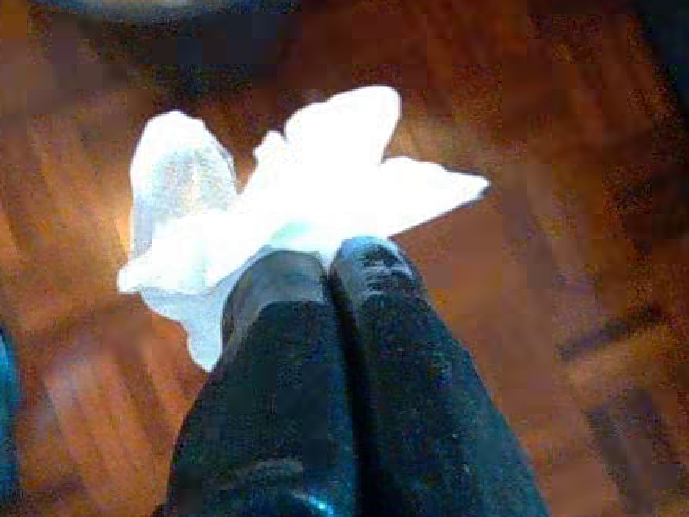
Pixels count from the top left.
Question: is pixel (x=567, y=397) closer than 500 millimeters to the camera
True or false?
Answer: false

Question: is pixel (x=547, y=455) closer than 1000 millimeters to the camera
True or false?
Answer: true

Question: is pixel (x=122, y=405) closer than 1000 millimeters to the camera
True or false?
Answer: true

